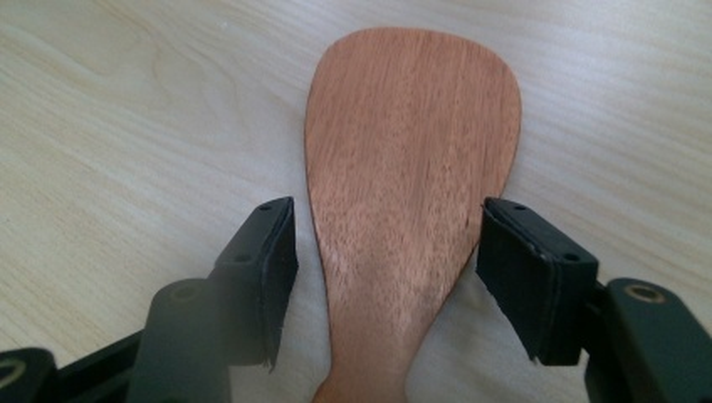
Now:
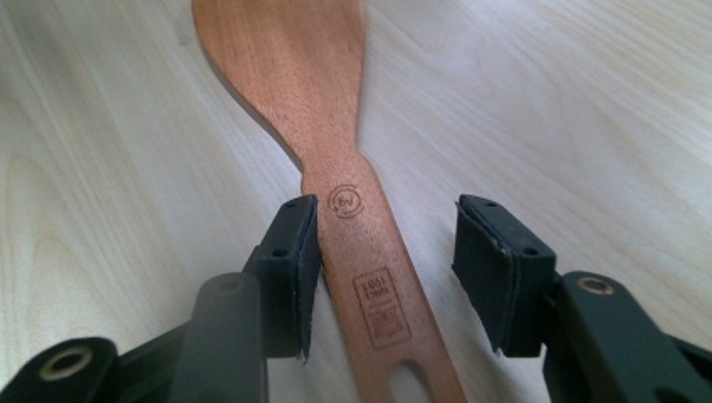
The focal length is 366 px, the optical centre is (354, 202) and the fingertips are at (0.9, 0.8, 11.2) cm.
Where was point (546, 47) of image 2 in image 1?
[222, 43]
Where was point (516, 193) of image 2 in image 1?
[195, 199]
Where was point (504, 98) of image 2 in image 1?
[181, 104]
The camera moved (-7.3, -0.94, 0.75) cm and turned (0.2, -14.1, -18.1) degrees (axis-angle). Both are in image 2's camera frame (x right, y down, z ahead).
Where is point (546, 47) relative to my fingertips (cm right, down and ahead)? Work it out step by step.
Same point in image 1: (222, 43)
Lens distortion: small
Without the rotation = (222, 43) rotated by (-0.2, 14.1, 18.1) degrees = (368, 33)
Parallax in x = 368 - 546 = -178 px
Pixels from centre = 368 - 354 = 14 px
Depth = (focal length * move right - pixels from centre * move ahead) / parallax = (366 * (-7.3) - 14 * 0.75) / (-178) = (-2671.8 - 10.5) / (-178) = -2682.3 / (-178) = 15.1 cm
Right of the camera = (x - centre x) * depth / focal length = (546 - 354) * 15.1 / 366 = 7.9 cm
Down from the camera = (y - centre y) * depth / focal length = (47 - 202) * 15.1 / 366 = -6.4 cm
Offset = (right, down, depth) - fingertips = (7.9, -6.4, 15.1) - (0.9, 0.8, 11.2) = (7.0, -7.2, 3.9) cm
Between the fingers? no
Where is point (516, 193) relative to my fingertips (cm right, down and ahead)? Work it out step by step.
Same point in image 1: (195, 199)
Lens distortion: small
Without the rotation = (195, 199) rotated by (-0.2, 14.1, 18.1) degrees = (300, 168)
Parallax in x = 300 - 516 = -216 px
Pixels from centre = 300 - 354 = -54 px
Depth = (focal length * move right - pixels from centre * move ahead) / parallax = (366 * (-7.3) - (-54) * 0.75) / (-216) = (-2671.8 - (-40.5)) / (-216) = -2631.3 / (-216) = 12.2 cm
Right of the camera = (x - centre x) * depth / focal length = (516 - 354) * 12.2 / 366 = 5.4 cm
Down from the camera = (y - centre y) * depth / focal length = (193 - 202) * 12.2 / 366 = -0.3 cm
Offset = (right, down, depth) - fingertips = (5.4, -0.3, 12.2) - (0.9, 0.8, 11.2) = (4.5, -1.1, 1.0) cm
Between the fingers? maybe
